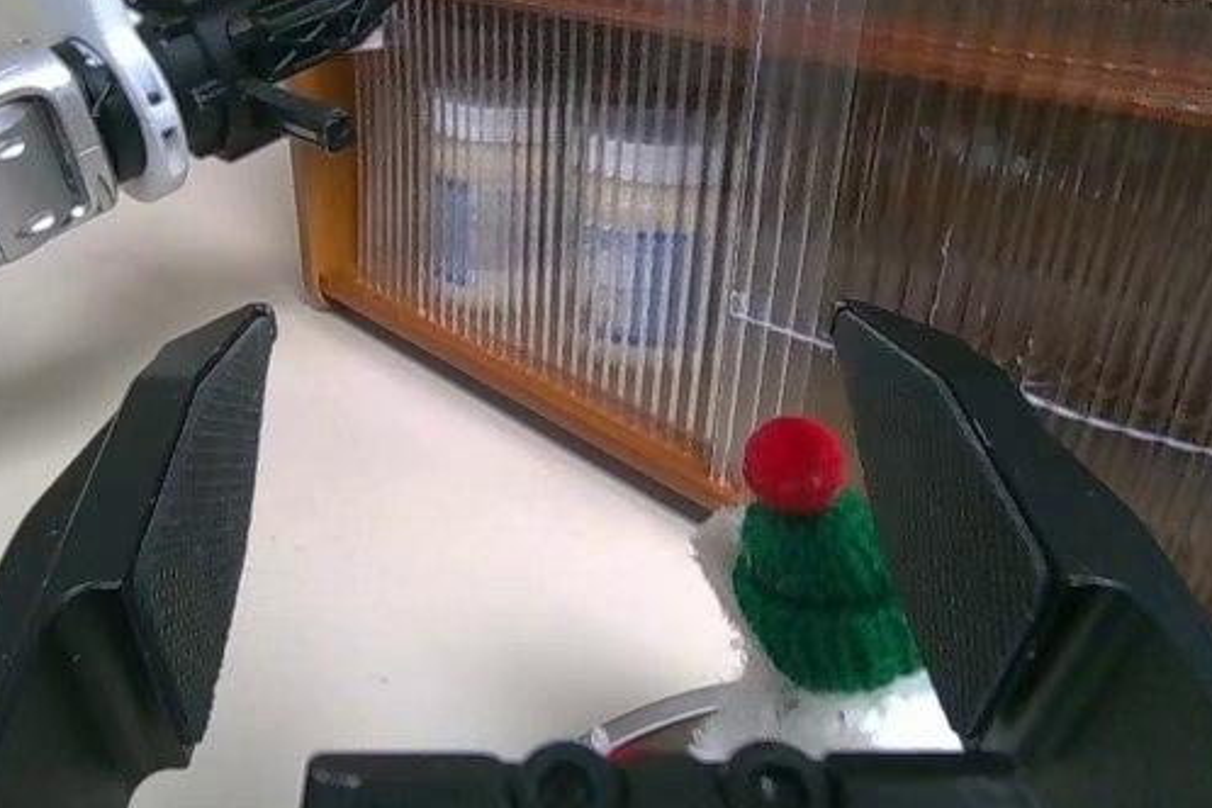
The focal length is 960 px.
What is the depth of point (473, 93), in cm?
34.2
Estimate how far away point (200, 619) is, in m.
0.080
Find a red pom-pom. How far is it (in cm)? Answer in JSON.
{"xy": [794, 463], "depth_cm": 13.8}
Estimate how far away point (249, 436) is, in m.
0.099
